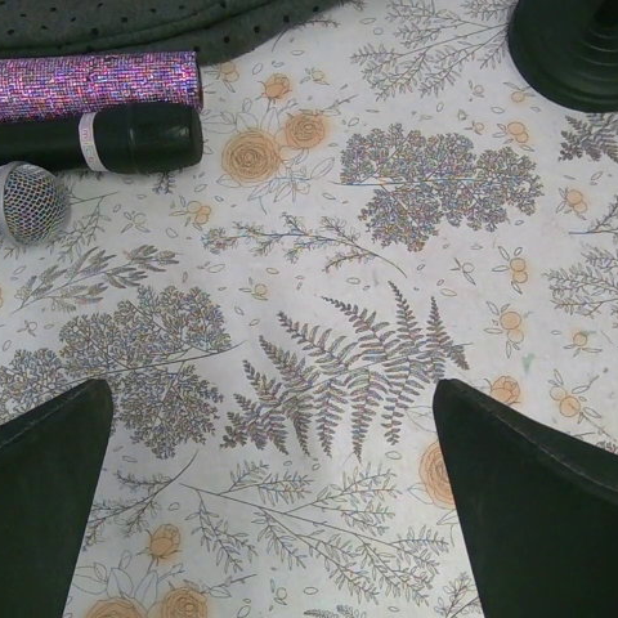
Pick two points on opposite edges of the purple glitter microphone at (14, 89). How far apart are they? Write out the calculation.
True span ≈ 3.8 cm
Endpoints: (14, 59), (16, 121)
Apparent span = √((16 − 14)² + (121 − 59)²) = 62 px
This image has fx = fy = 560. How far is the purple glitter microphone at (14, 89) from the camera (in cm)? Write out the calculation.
Distance = focal length × true span ÷ apparent span = 560 × 3.8 ÷ 62 = 34.3 cm
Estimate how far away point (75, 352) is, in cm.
34.8
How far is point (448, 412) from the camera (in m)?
0.137
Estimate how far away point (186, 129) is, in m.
0.337
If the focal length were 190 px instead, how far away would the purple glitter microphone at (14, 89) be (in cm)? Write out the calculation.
Distance = focal length × true span ÷ apparent span = 190 × 3.8 ÷ 62 = 11.6 cm
